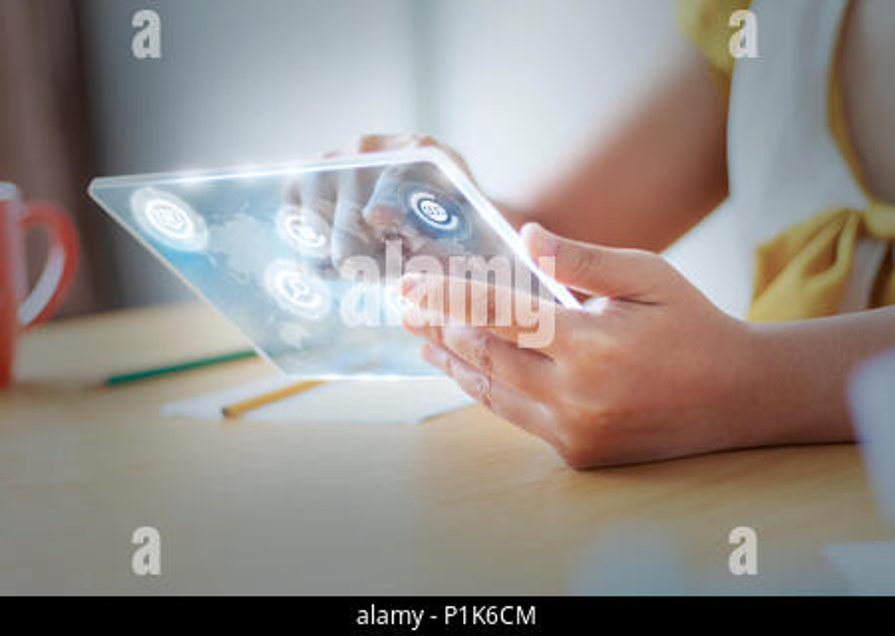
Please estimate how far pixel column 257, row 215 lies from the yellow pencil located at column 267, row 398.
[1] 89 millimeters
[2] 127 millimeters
[2] 127 millimeters
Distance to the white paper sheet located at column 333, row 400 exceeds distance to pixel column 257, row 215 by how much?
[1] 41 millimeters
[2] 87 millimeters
[2] 87 millimeters
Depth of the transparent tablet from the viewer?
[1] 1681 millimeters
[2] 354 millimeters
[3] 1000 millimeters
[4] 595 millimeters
[4] 595 millimeters
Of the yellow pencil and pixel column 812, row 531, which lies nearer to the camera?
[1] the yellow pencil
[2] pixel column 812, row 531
[2] pixel column 812, row 531
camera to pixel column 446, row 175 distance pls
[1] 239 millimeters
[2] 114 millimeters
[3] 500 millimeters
[3] 500 millimeters
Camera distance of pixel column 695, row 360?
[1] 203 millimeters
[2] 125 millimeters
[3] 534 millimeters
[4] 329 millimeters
[3] 534 millimeters
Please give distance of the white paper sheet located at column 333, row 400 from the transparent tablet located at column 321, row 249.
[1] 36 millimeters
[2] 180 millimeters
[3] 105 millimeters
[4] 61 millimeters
[3] 105 millimeters
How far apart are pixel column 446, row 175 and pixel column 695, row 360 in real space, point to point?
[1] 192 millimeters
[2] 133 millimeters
[2] 133 millimeters
